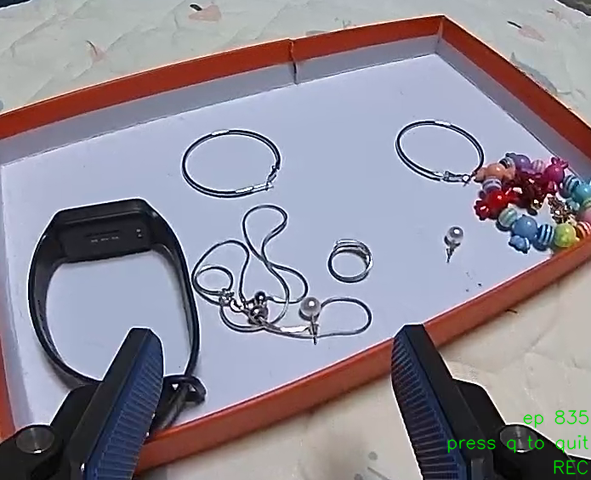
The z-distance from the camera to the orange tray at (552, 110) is 31cm.
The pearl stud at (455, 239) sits 26cm from the camera.
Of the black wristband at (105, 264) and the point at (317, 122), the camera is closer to the black wristband at (105, 264).
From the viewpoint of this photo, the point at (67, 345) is 21cm away.
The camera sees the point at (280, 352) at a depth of 22cm.
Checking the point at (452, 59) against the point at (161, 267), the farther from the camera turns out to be the point at (452, 59).
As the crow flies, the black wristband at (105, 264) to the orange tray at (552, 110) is 28cm.
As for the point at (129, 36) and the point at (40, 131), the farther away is the point at (129, 36).
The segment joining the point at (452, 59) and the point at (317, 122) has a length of 14cm.
